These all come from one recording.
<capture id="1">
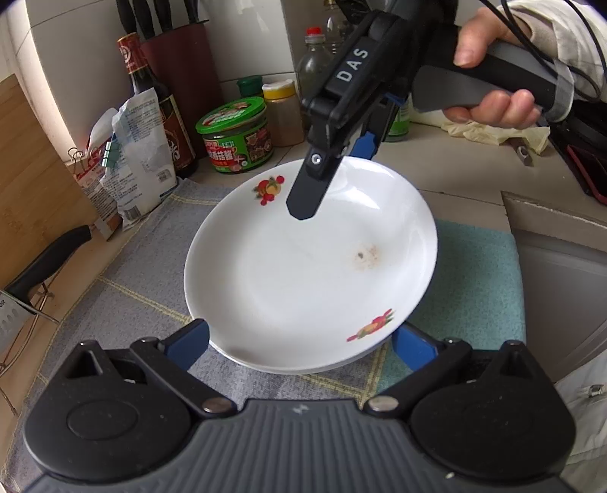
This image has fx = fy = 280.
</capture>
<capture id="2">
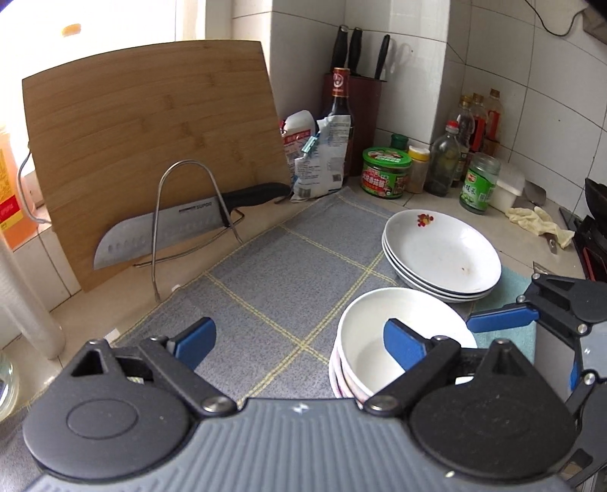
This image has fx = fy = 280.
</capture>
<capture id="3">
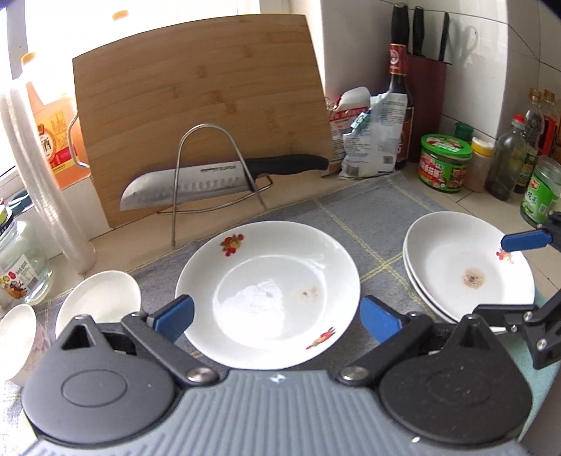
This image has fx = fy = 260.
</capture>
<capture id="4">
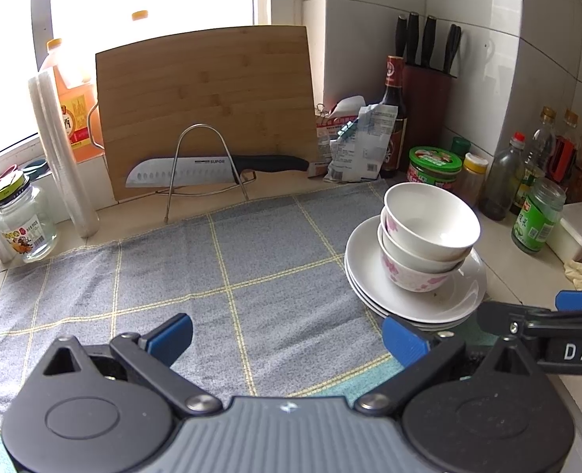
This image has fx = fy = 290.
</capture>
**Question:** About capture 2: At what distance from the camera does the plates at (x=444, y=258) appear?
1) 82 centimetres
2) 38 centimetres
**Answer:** 2)

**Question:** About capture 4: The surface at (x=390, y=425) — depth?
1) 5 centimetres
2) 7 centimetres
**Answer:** 1)

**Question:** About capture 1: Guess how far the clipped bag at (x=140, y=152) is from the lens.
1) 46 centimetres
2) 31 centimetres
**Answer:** 2)

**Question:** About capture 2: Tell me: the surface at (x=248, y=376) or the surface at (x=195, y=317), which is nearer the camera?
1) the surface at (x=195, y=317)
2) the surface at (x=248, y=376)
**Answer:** 2)

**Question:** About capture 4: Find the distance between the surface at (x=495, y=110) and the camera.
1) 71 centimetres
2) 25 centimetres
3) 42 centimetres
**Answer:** 3)

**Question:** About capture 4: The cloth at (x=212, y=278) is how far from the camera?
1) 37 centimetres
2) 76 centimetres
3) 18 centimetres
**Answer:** 1)

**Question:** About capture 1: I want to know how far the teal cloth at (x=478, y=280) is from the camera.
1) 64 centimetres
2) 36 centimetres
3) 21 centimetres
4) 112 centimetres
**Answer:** 3)

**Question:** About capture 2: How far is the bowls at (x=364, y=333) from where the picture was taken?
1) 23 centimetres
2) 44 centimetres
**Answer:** 1)

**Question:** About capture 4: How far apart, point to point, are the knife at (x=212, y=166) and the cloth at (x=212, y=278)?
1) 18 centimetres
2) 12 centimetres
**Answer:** 1)

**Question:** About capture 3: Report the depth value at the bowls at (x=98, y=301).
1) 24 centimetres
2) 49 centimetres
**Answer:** 1)

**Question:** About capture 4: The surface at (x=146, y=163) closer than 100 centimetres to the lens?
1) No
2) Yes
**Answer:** 2)

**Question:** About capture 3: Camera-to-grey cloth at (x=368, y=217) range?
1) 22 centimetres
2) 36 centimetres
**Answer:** 2)

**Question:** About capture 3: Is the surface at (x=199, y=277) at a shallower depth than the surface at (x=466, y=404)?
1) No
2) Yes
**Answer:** 1)

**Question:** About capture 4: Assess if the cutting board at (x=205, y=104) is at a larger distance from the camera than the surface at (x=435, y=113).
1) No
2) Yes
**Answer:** 1)

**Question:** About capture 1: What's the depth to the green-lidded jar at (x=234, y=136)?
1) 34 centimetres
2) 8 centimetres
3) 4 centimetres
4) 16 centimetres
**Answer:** 1)

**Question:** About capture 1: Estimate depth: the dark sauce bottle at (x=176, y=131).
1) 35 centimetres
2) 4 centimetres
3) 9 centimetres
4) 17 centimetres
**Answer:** 1)

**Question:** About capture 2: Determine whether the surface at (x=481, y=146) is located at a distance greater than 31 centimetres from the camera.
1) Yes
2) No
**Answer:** 1)

